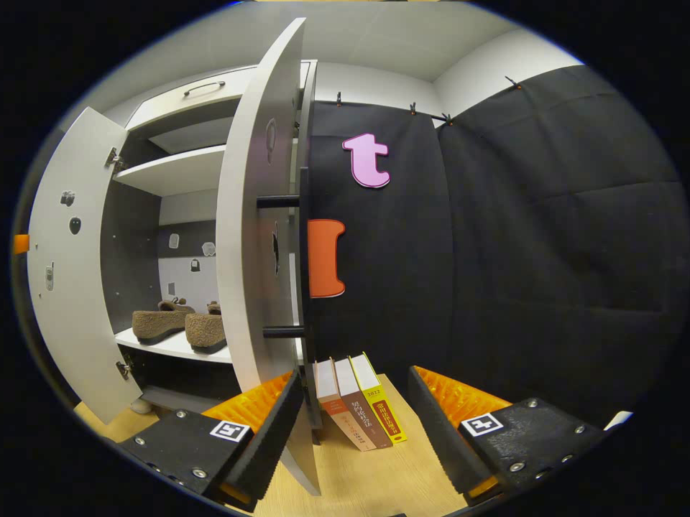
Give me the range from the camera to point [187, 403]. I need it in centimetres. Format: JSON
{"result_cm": 37.7}
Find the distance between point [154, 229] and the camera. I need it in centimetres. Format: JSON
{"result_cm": 56.7}
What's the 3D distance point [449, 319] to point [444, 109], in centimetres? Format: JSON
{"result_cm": 182.0}
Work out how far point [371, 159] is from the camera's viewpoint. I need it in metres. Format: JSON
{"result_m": 0.784}
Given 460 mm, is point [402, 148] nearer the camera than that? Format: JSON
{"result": false}
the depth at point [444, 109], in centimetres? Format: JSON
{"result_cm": 138.4}
